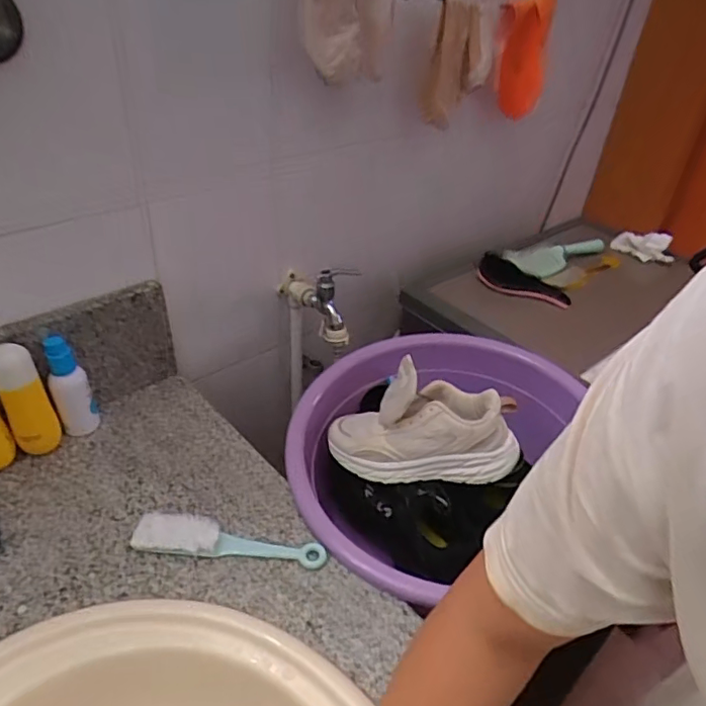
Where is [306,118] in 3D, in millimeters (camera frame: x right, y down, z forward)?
(-63, -322, 776)

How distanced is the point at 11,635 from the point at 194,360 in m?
0.484

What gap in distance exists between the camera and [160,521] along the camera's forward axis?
0.605m

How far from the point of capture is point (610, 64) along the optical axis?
1.228m

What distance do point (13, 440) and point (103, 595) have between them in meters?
0.237

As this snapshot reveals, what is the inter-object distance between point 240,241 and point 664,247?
85.2 centimetres

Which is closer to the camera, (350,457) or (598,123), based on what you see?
(350,457)

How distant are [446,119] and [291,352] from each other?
47.0 centimetres

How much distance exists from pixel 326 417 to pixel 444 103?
53.4cm

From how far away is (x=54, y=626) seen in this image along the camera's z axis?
1.726 feet

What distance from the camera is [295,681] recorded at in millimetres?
518

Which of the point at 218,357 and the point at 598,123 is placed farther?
the point at 598,123

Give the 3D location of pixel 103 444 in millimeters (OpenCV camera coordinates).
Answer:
(-320, 118, 724)

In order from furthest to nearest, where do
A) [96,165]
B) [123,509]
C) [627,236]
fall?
[627,236], [96,165], [123,509]

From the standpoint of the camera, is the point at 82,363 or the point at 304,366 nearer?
the point at 82,363

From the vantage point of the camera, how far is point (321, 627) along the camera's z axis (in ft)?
1.816

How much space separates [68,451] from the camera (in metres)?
0.711

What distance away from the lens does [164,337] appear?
0.796m

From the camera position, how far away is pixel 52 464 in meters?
0.694

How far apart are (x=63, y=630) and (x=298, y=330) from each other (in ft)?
1.872

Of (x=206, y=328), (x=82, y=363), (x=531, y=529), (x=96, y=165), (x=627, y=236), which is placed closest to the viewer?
(x=531, y=529)

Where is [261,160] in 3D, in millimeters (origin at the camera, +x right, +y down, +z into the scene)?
(-138, -290, 847)

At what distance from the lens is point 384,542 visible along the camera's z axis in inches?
27.52
